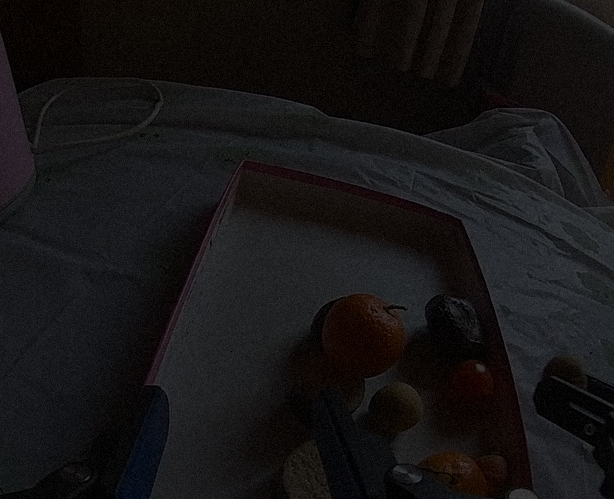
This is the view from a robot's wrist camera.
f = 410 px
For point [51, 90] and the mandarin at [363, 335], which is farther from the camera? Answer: point [51, 90]
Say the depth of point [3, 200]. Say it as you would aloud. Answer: ten inches
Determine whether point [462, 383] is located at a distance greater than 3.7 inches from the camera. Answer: yes
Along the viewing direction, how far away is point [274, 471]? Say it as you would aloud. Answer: six inches
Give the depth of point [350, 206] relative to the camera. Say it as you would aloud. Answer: twelve inches
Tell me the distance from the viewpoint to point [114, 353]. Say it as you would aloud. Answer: eight inches
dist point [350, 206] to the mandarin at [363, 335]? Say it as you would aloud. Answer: six inches
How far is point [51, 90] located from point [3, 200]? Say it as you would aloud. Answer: twelve inches
